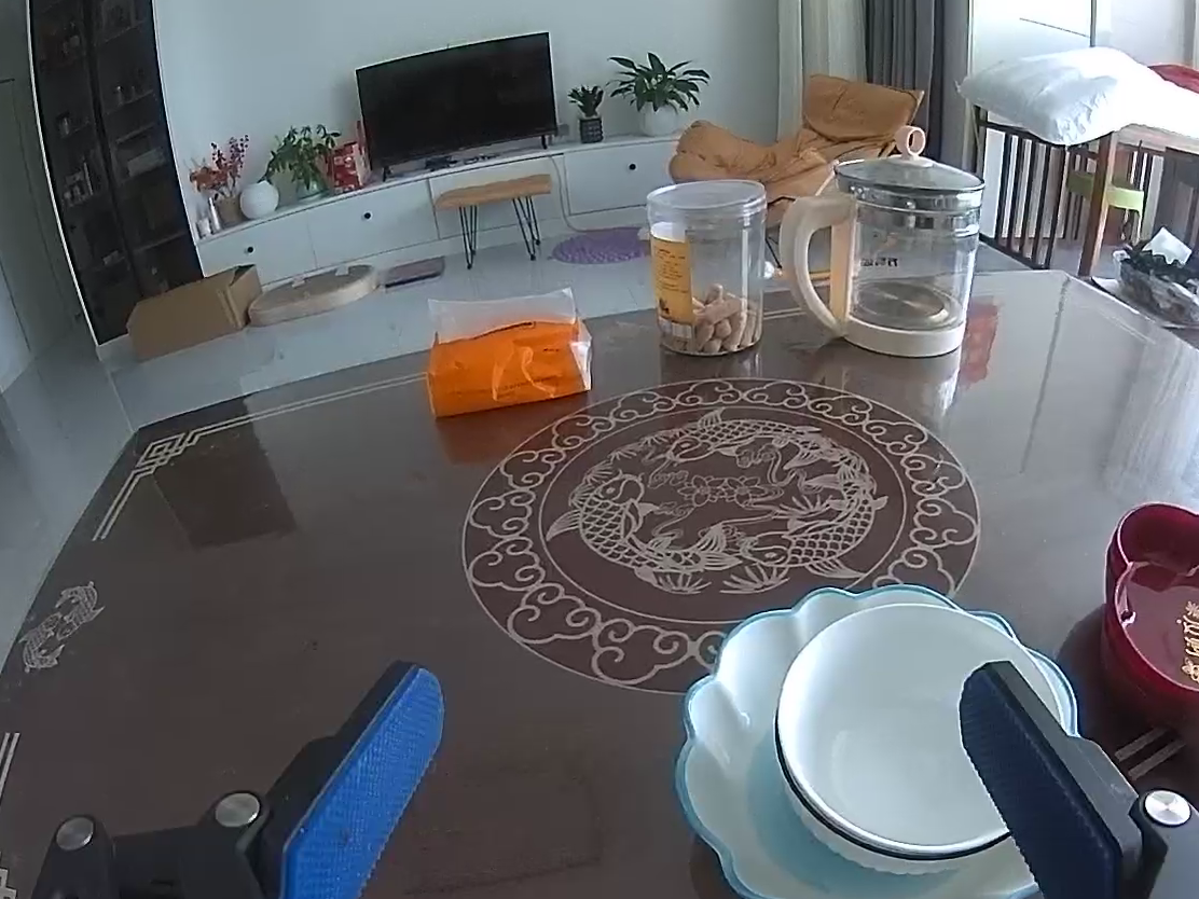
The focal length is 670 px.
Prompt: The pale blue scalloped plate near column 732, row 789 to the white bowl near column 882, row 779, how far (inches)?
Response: 2.5 in

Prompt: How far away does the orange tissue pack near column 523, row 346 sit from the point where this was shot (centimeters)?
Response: 56.9 cm

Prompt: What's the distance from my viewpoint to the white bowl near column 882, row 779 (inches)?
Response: 9.3 in

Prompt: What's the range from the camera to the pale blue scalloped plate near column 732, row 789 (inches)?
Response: 10.3 in

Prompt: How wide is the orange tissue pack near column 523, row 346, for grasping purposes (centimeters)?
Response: 9.3 cm

